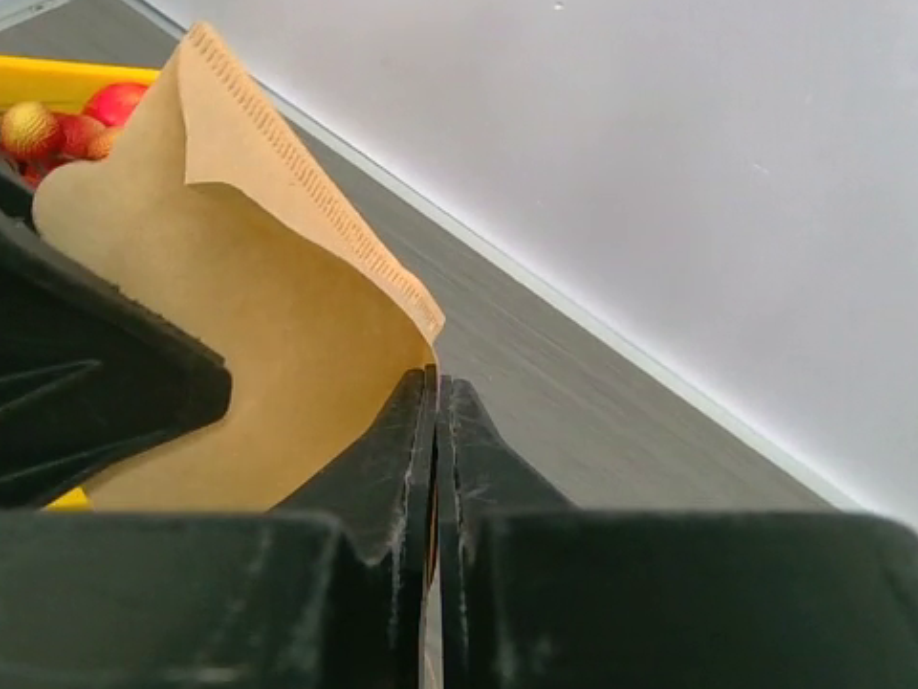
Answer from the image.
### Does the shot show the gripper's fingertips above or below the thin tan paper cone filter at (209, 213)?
below

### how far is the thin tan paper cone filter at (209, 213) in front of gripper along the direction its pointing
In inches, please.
1.1 in

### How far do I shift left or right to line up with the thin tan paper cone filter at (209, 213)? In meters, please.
0.045 m to the left

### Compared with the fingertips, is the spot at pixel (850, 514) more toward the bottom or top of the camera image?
bottom

